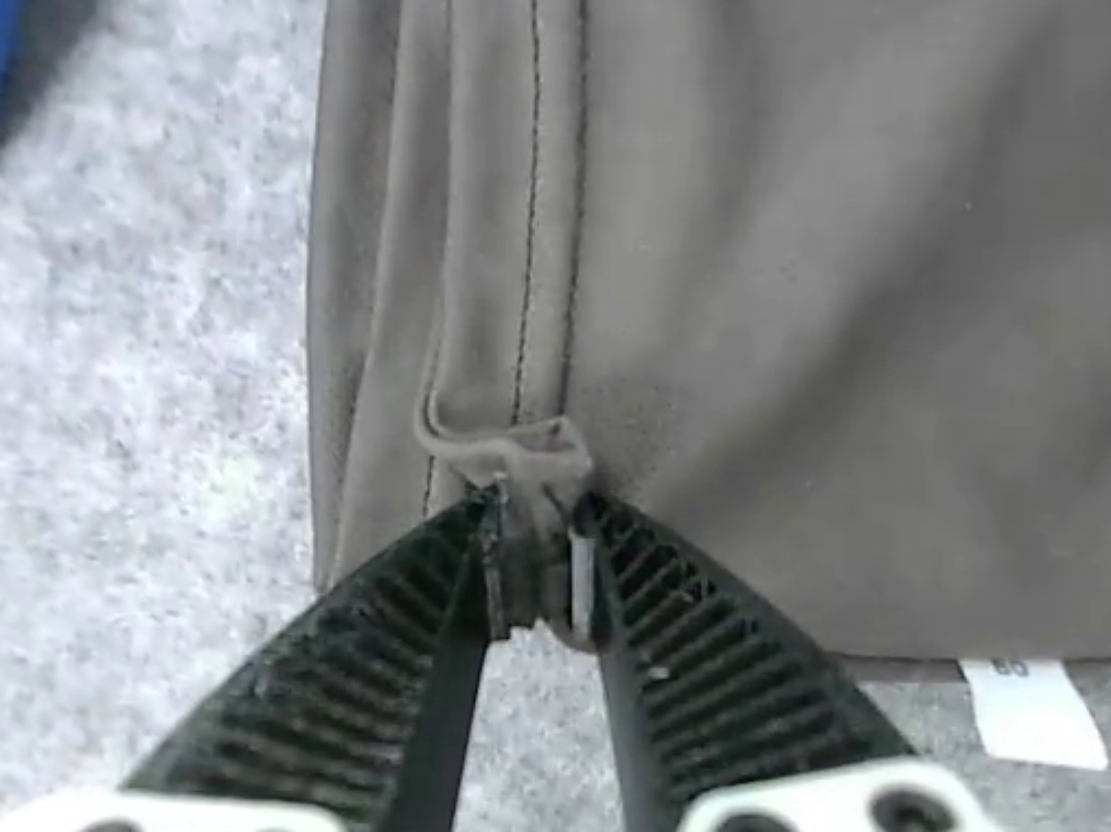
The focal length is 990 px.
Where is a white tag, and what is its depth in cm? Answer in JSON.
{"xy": [1028, 706], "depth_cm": 16.0}
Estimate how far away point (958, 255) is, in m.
0.143
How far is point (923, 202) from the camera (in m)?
0.140
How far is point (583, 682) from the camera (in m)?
0.159
